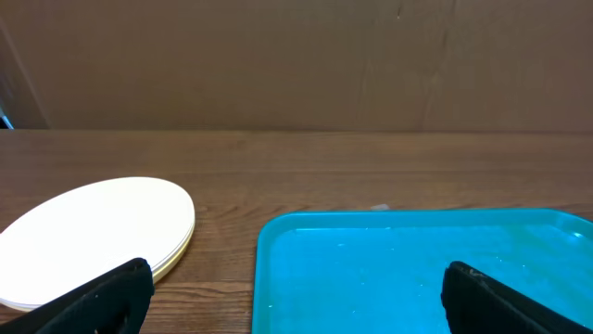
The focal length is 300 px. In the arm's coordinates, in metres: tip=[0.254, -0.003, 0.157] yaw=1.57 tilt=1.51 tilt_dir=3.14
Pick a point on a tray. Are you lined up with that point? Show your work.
Tray: pixel (350, 265)
Spot straight below the gripper: below the image
Error right in the image ≈ 0.063 m
Error up in the image ≈ 0.156 m
Image right, in the arm's axes = (cos(yaw), sin(yaw)) = (cos(1.57), sin(1.57)) = (0.001, 1.000)
Image up, in the arm's axes = (-sin(yaw), cos(yaw)) = (-1.000, 0.001)
Move = error right × image right + error up × image up = 0.063 × (0.001, 1.000) + 0.156 × (-1.000, 0.001) = (-0.156, 0.063) m
Target = tip + move = (0.254, -0.003) + (-0.156, 0.063) = (0.098, 0.060) m
Length of the move = √((-0.156)² + 0.063²) = 0.168 m
Lined up (within 0.02 m)? 0.168 ≥ 0.02, so no
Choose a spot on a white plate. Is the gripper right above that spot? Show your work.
White plate: pixel (120, 219)
Spot straight below the gripper: below the image
Error right in the image ≈ -0.199 m
Error up in the image ≈ 0.208 m
Image right, in the arm's axes = (cos(yaw), sin(yaw)) = (cos(1.57), sin(1.57)) = (0.001, 1.000)
Image up, in the arm's axes = (-sin(yaw), cos(yaw)) = (-1.000, 0.001)
Move = error right × image right + error up × image up = -0.199 × (0.001, 1.000) + 0.208 × (-1.000, 0.001) = (-0.208, -0.199) m
Target = tip + move = (0.254, -0.003) + (-0.208, -0.199) = (0.046, -0.202) m
Length of the move = √((-0.208)² + (-0.199)²) = 0.288 m
Lined up (within 0.02 m)? 0.288 ≥ 0.02, so no
